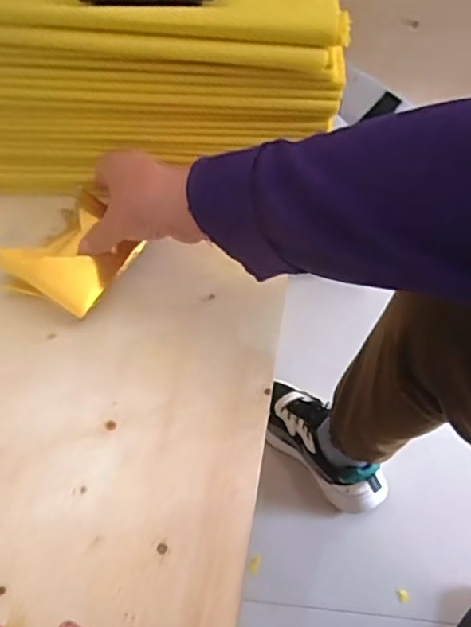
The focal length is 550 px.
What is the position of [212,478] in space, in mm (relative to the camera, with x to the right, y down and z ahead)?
(-17, 120, 369)

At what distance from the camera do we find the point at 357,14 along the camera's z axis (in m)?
0.88

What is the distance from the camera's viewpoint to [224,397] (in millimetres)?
413

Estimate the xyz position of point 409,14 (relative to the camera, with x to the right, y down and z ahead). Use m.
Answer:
(0.234, -0.378, 0.875)

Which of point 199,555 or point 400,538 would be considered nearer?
point 199,555

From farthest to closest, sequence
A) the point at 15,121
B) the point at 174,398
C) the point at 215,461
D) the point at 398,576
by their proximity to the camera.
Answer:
1. the point at 398,576
2. the point at 15,121
3. the point at 174,398
4. the point at 215,461

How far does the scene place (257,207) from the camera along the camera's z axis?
1.186 ft

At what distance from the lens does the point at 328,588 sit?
27.22 inches

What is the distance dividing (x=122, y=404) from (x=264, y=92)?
266mm

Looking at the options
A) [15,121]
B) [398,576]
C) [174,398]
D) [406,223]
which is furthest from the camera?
[398,576]

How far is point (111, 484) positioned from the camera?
368mm

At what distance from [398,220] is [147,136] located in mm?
277

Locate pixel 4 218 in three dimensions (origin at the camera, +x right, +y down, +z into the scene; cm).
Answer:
(-21.5, -7.6, 54.4)

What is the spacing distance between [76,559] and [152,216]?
0.808 feet

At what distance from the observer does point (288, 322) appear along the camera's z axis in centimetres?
83.2

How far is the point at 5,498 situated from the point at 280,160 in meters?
0.29

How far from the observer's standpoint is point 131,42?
469mm

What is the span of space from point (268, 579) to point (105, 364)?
1.453 ft

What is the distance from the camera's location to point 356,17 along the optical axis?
0.88m

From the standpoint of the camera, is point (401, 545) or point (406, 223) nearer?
point (406, 223)

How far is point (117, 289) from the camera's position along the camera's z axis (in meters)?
0.48

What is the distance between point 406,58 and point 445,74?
0.216ft

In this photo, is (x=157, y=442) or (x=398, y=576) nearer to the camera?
(x=157, y=442)
